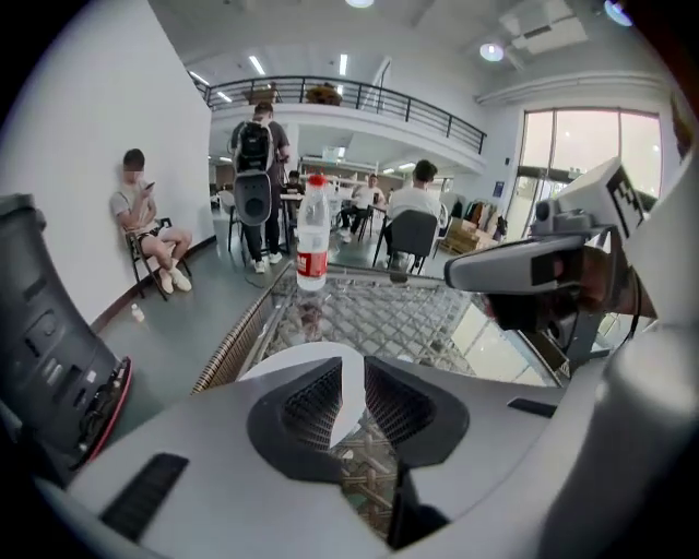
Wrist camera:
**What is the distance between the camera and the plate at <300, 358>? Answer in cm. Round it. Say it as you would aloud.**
Nineteen centimetres.

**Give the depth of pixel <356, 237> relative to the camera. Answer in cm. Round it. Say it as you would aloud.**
Three hundred thirty-nine centimetres.

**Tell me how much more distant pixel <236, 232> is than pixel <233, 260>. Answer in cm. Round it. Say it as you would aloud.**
Eighty-four centimetres.

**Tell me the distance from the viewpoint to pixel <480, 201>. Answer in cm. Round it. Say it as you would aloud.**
Three hundred sixty-five centimetres.

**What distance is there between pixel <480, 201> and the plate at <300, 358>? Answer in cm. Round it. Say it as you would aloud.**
Five hundred fifty-two centimetres.

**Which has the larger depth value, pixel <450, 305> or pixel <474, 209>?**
Pixel <474, 209>.

